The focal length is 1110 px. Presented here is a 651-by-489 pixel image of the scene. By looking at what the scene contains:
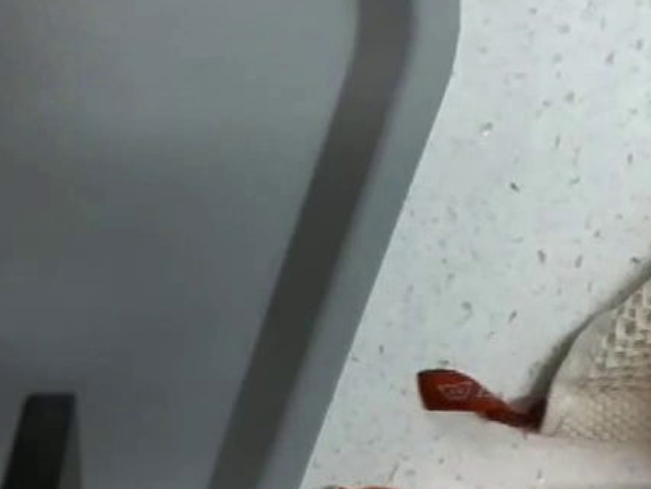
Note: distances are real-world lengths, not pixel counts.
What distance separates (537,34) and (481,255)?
0.059 metres

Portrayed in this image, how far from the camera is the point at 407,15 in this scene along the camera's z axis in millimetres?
278

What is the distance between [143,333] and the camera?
289 mm

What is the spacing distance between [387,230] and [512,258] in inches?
1.57

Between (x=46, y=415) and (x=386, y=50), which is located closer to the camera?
(x=46, y=415)

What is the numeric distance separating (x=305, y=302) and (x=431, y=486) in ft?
0.245

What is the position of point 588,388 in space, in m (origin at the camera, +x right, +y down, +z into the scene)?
(0.073, 0.041, 0.326)

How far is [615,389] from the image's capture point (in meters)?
0.329

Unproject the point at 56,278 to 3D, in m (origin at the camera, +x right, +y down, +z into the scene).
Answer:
(-0.069, 0.009, 0.278)

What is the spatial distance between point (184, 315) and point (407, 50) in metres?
0.087

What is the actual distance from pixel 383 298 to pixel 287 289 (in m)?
0.029

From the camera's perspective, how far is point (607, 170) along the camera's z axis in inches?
12.21

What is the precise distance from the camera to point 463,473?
1.086 ft

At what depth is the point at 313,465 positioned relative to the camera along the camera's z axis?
319mm

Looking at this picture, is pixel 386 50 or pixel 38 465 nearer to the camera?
pixel 38 465

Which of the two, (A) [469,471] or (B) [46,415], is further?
(A) [469,471]

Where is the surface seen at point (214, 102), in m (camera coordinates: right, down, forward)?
(-0.028, -0.035, 0.275)

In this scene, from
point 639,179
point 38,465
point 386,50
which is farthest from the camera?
point 639,179

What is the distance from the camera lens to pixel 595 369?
1.060 feet

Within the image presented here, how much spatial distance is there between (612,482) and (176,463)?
0.132m

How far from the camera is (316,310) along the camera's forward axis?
0.974 feet

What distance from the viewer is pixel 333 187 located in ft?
0.943

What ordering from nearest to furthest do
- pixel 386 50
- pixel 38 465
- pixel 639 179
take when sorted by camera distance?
pixel 38 465
pixel 386 50
pixel 639 179
